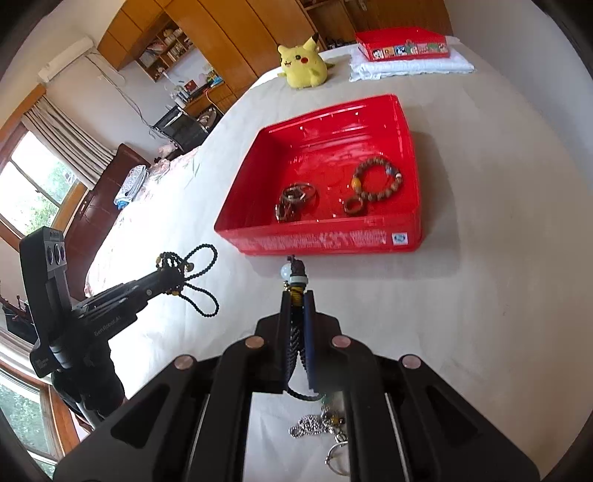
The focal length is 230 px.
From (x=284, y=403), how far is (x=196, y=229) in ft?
1.204

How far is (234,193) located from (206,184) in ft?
0.797

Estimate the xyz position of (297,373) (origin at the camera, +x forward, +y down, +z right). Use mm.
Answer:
(215, 140, 0)

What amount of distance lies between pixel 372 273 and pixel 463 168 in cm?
19.4

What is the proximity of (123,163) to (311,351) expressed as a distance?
291.5 cm

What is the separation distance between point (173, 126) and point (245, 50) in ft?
3.581

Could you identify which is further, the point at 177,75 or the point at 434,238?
the point at 177,75

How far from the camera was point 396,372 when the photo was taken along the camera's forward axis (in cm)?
6.1

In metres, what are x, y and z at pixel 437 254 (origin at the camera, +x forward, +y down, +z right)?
(0.207, 0.012, 0.147)

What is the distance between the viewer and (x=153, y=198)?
5.424ft

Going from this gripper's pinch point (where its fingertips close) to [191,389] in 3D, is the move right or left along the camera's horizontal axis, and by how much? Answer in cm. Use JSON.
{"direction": "left", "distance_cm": 3.4}

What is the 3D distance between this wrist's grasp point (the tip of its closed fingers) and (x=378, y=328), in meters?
0.117

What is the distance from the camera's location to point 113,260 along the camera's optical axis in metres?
1.472

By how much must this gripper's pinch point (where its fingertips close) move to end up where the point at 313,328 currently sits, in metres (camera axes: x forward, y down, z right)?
(-0.046, -0.003, 0.005)

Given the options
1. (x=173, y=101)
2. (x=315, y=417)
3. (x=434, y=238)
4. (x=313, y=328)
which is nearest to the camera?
(x=313, y=328)

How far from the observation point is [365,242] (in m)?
0.225

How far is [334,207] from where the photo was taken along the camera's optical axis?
0.301 m

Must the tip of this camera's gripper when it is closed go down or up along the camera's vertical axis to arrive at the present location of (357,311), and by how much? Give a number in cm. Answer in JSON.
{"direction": "down", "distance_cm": 3.4}

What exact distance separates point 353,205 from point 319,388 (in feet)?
0.825

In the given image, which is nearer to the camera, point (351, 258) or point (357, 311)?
point (357, 311)

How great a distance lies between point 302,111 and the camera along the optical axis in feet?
1.610

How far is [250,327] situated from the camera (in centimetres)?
26.9

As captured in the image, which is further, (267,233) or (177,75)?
(177,75)

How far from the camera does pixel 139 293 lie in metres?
0.156

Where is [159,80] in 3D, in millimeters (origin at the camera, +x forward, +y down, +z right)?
(2144, -2306, -1955)

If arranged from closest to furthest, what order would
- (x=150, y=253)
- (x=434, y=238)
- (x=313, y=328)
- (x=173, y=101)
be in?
(x=313, y=328), (x=434, y=238), (x=150, y=253), (x=173, y=101)

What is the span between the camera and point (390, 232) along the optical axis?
19.9 centimetres
